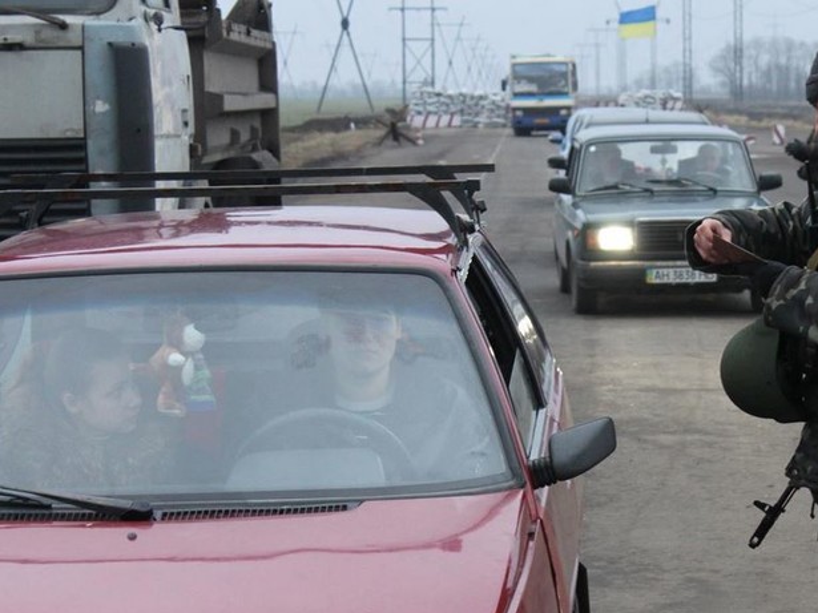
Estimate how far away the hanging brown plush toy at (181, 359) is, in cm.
416.4
